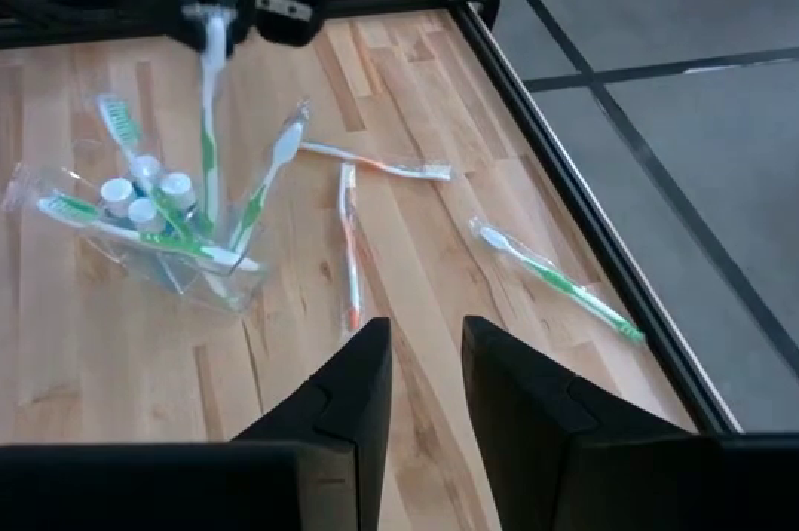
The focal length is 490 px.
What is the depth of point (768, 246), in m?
1.674
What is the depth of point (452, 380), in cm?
42.3
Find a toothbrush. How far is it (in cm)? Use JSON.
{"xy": [486, 232], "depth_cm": 49.7}
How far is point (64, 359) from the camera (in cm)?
39.0
